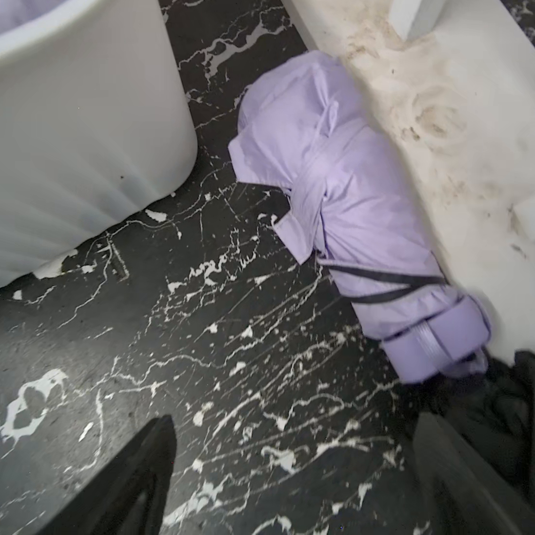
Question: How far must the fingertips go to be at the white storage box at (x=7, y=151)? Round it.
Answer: Close to 13 cm.

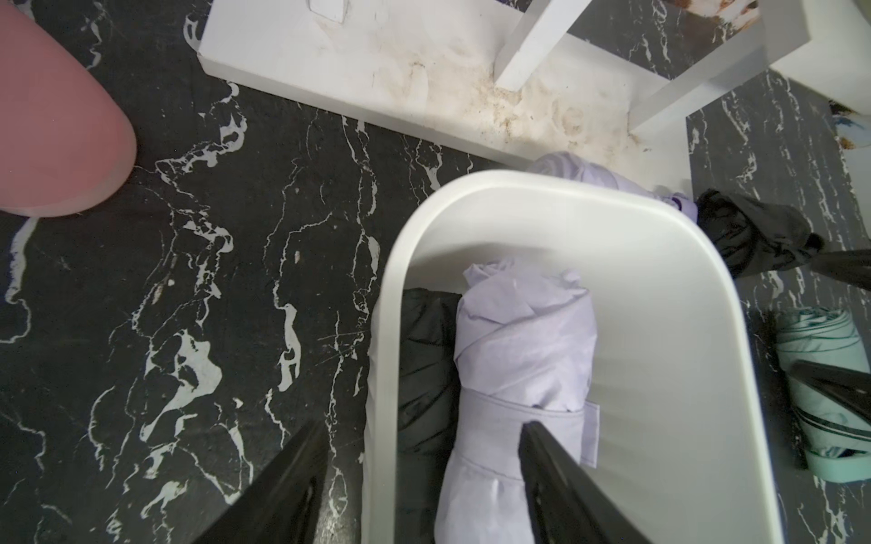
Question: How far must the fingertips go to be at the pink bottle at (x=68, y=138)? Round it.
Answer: Close to 21 cm.

